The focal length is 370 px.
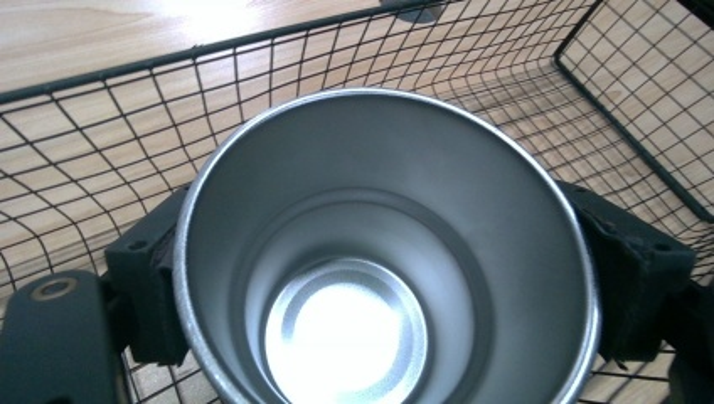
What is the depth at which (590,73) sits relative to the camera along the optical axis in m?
0.26

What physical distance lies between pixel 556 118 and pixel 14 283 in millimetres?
295

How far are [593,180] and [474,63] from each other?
0.11m

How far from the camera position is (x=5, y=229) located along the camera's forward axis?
0.15 metres

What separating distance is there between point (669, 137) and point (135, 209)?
1.066ft

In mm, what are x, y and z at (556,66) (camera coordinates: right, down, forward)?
(143, -97, 260)

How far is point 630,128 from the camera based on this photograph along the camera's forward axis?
0.797ft

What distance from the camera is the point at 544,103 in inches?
9.49

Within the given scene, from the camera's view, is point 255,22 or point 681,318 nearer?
point 681,318

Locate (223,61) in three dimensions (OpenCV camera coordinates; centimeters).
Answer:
(-7.9, -8.3, 21.4)

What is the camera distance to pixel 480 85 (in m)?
0.24

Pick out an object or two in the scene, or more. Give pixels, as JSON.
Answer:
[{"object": "black wire basket", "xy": [101, 127]}, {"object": "shiny metal cup", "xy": [379, 253]}]

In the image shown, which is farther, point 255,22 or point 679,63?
point 679,63

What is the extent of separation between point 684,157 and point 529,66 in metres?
0.12

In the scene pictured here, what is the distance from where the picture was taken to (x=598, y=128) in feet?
0.78

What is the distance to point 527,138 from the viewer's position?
22.5cm

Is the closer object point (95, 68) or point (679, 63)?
point (95, 68)

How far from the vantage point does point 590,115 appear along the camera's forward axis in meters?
0.24
